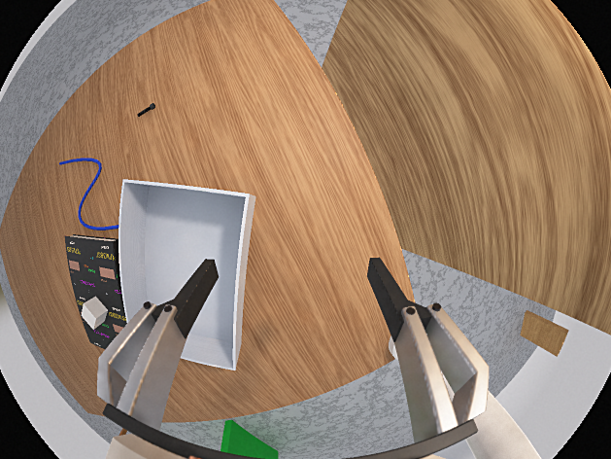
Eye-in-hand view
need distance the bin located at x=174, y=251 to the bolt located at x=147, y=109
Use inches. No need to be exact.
8in
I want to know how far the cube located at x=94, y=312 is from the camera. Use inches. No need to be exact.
7in
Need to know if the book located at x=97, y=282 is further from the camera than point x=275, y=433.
no
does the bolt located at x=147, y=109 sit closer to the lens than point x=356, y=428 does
yes
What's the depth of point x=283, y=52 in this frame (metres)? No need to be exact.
0.23m
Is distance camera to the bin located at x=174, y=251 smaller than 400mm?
yes
